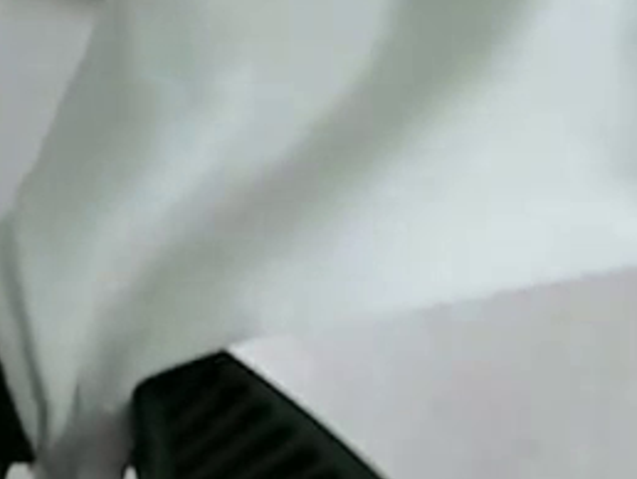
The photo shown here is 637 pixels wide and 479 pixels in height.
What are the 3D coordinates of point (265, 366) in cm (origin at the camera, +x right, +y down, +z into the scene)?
(-1.0, 2.4, 21.4)

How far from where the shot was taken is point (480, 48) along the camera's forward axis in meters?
0.18

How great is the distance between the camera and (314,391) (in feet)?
0.71

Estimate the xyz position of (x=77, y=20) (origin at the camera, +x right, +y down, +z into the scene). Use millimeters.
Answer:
(-41, -38, 189)

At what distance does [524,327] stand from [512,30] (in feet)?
0.20

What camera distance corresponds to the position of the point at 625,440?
0.23 metres

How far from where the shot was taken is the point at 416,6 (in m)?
0.18

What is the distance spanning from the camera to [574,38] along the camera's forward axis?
18.3cm

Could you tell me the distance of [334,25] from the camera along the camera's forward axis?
0.582 feet

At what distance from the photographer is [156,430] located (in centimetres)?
11.3

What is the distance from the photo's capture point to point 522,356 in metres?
0.22

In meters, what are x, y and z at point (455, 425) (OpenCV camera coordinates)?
(0.025, 0.035, 0.221)

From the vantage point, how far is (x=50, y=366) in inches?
4.79
